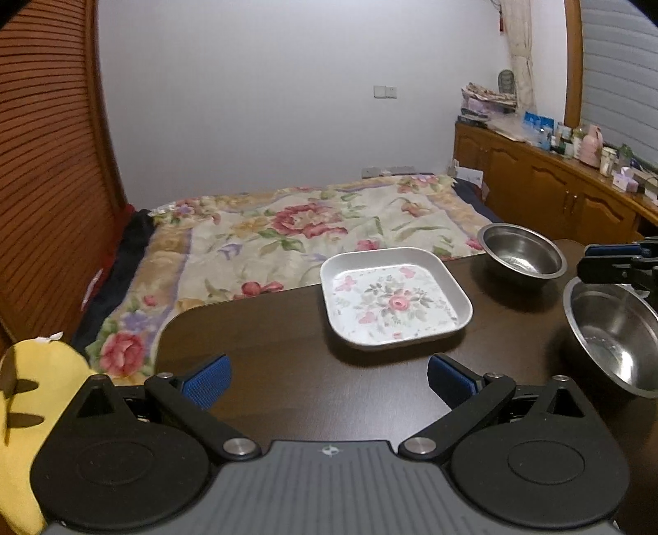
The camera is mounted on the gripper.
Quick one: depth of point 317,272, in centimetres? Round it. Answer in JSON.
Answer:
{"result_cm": 83}
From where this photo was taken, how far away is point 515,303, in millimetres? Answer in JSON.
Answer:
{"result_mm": 320}
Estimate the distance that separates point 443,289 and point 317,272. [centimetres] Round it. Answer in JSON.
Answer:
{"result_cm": 52}
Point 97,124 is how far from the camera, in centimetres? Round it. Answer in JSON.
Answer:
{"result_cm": 72}
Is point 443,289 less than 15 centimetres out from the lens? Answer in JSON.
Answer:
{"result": false}
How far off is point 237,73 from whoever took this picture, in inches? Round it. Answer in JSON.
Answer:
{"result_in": 59}
